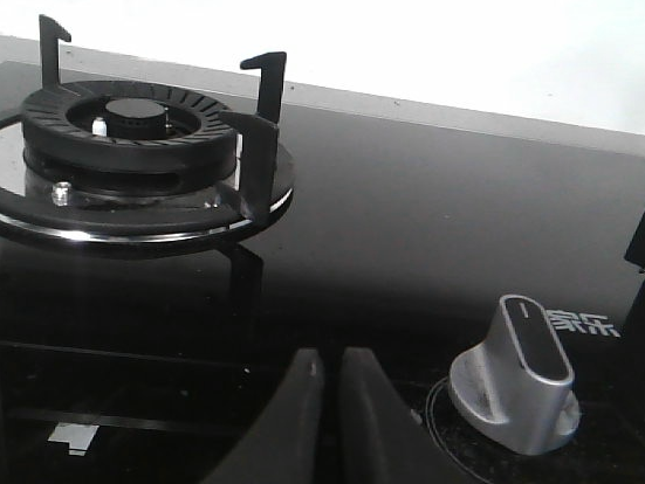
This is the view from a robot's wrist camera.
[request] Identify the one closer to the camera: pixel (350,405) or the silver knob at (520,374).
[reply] pixel (350,405)
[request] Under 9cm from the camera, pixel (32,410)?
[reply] no
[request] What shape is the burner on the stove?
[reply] The burner is round, like a ring.
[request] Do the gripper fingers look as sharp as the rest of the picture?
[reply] No, they're blurry
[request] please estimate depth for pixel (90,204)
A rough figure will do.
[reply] roughly 27cm
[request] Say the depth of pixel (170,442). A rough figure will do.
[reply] roughly 17cm
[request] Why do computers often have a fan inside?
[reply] The fan moves air over hot parts like the processor to keep them from overheating.
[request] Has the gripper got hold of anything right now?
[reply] No, there is nothing between its fingers.
